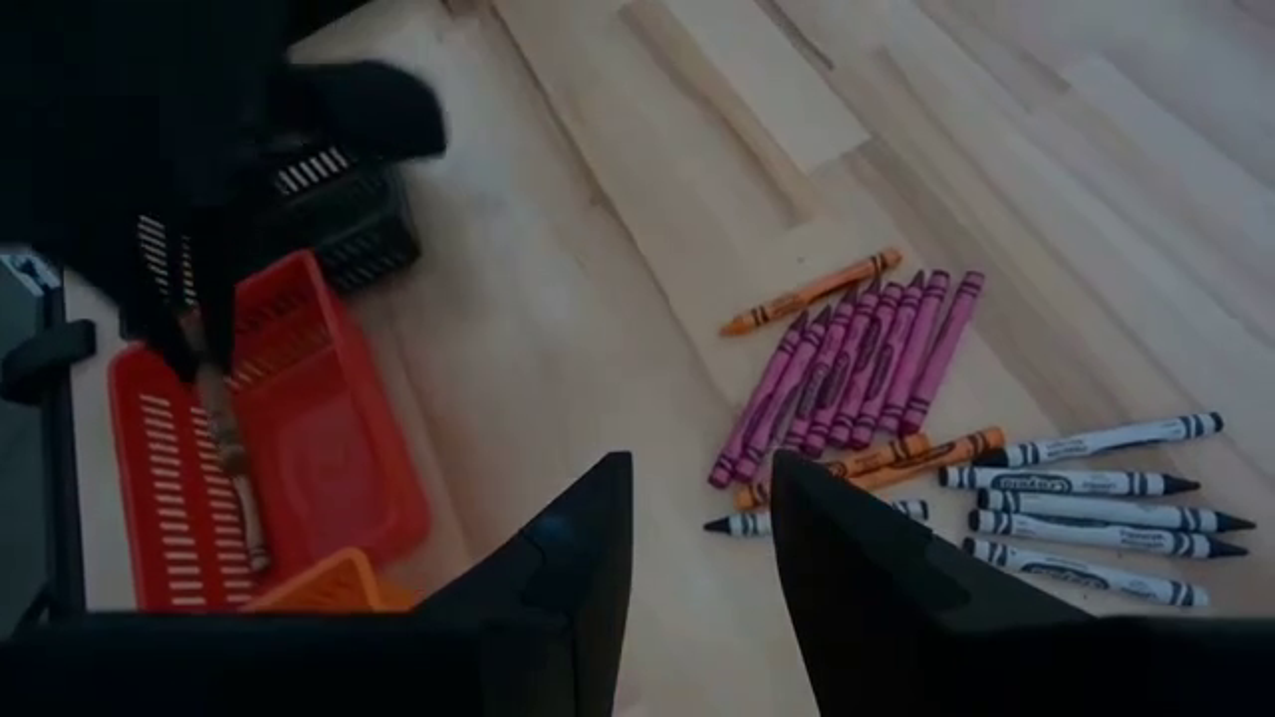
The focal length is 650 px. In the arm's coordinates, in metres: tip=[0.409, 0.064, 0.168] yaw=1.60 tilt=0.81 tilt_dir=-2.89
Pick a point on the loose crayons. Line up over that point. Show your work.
Loose crayons: at (881, 371)
Going straight down, the gripper lands at: (762, 579)
Offset right in the image ~ 0.058 m
Offset up in the image ~ 0.084 m
Image right, in the arm's axes = (cos(yaw), sin(yaw)) = (cos(1.60), sin(1.60)) = (-0.029, 1.000)
Image up, in the arm's axes = (-sin(yaw), cos(yaw)) = (-1.000, -0.029)
Move = offset right * image right + offset up * image up = 0.058 * (-0.029, 1.000) + 0.084 * (-1.000, -0.029) = (-0.086, 0.056) m
Goal = tip + move = (0.409, 0.064) + (-0.086, 0.056) = (0.323, 0.120) m
Length of the move = sqrt((-0.086)**2 + 0.056**2) = 0.103 m
Already lined up (within 0.02 m)? 0.103 >= 0.02, so no
